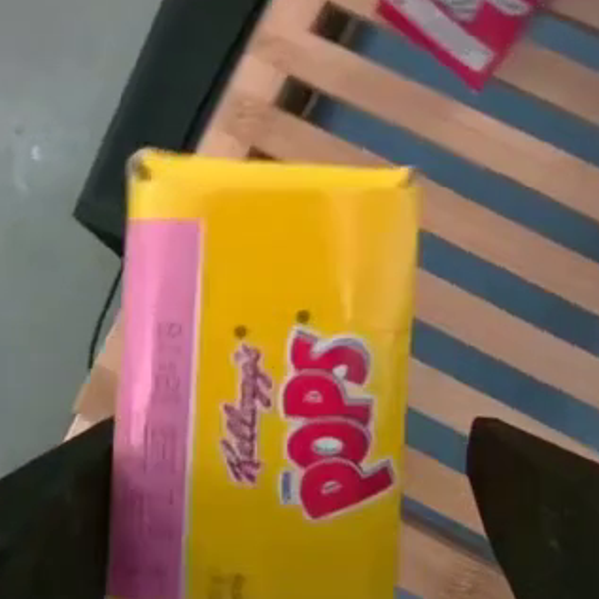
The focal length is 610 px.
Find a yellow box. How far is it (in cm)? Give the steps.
Pixel: (273, 244)
Endpoints: (117, 402), (403, 417)
Apparent span = √((403 - 117)² + (417 - 402)²) = 286 px
True span ≈ 4.2 cm
Distance from the camera = focal length × true span / apparent span = 610 × 4.2 / 286 = 9.0 cm
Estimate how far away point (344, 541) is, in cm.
8.7
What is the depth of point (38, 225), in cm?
128.1
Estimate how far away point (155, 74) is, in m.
0.70
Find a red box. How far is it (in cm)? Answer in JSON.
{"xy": [465, 25], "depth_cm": 16.6}
